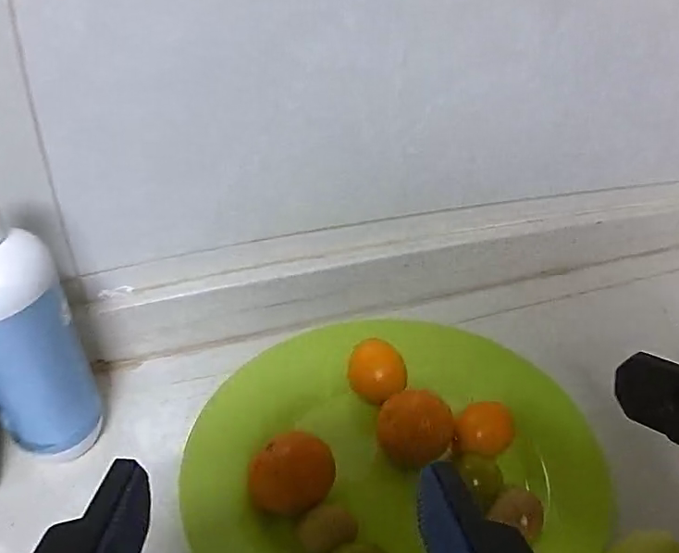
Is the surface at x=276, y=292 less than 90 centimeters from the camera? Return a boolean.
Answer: true
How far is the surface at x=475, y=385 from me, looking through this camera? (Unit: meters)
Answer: ~0.326 meters
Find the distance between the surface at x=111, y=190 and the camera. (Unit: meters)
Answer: ~0.305 meters
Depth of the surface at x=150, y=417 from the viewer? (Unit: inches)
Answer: ~12.5 inches
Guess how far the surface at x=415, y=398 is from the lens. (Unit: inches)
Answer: ~11.0 inches
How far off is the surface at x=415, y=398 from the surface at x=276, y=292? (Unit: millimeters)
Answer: ~128 millimeters
